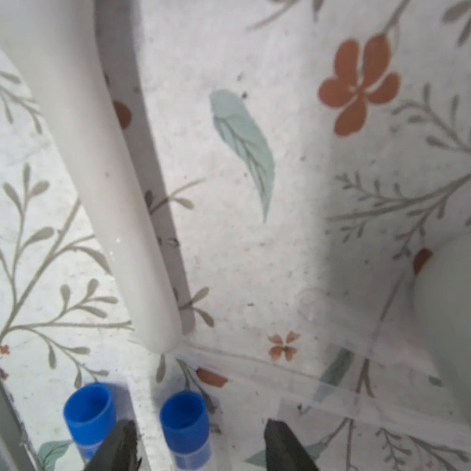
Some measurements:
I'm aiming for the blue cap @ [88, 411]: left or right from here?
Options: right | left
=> left
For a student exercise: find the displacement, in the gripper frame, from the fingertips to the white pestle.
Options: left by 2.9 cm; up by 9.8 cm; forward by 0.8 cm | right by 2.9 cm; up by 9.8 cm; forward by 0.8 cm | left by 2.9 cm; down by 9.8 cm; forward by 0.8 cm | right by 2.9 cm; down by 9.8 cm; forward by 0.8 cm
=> left by 2.9 cm; up by 9.8 cm; forward by 0.8 cm
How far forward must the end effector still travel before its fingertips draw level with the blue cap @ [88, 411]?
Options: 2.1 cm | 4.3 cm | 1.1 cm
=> 1.1 cm
